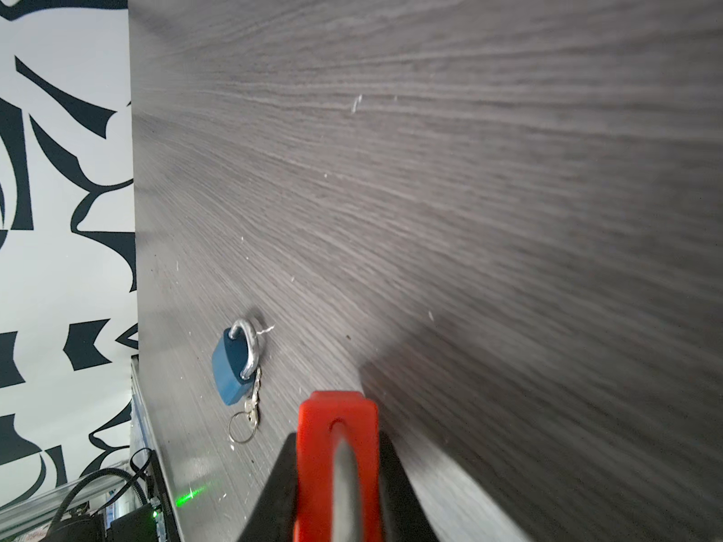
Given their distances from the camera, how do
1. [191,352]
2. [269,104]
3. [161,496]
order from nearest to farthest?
[269,104]
[191,352]
[161,496]

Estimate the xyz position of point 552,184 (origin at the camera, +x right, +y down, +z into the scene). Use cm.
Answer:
(4.3, -1.8, 7.4)

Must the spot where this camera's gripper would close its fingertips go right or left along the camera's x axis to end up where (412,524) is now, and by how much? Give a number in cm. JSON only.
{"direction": "right", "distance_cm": 1.9}

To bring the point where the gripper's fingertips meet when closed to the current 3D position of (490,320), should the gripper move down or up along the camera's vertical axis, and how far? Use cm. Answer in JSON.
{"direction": "up", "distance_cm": 3.9}

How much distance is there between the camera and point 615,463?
0.07 m

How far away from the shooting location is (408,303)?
10.4cm

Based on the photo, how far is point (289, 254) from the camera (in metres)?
0.15

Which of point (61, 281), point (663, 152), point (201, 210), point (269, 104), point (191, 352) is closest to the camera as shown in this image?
point (663, 152)

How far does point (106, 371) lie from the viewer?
1.909 ft

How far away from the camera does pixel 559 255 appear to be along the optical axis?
0.07 m

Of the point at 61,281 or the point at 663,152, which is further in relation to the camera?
the point at 61,281

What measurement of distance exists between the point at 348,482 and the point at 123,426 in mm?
845

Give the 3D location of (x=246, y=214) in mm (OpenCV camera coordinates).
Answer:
(-72, -33, 183)

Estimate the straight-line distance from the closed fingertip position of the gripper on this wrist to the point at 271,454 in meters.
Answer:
0.11

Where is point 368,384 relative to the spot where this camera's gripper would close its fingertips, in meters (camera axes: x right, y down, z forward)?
(0.011, -0.010, 0.026)

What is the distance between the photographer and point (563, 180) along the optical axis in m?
0.07

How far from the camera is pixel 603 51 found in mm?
67

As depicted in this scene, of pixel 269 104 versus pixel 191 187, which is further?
pixel 191 187

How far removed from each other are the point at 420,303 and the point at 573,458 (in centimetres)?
5.0

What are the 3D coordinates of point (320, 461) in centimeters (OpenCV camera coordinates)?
(-1.0, 4.4, 7.4)

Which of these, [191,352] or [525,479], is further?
[191,352]

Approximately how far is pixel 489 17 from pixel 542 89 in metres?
0.02

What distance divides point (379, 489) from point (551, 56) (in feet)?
0.33

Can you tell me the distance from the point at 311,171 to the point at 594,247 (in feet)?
0.34

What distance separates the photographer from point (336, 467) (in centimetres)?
7.2

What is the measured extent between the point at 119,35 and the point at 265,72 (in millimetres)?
467

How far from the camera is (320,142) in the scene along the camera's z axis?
0.13 meters
